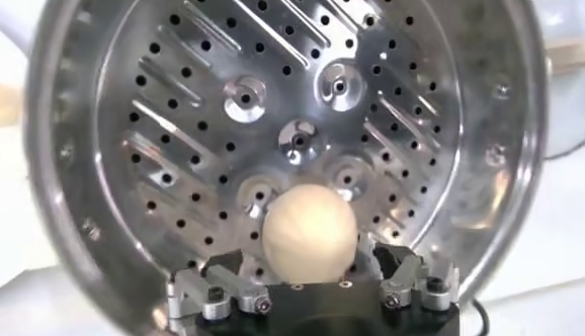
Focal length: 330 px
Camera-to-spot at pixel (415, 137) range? 27.8 cm
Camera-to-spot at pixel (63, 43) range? 15.6 cm
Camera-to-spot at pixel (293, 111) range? 25.2 cm
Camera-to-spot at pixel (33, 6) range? 32.2 cm
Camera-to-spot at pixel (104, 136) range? 22.0 cm
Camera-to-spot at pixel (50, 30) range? 15.0 cm
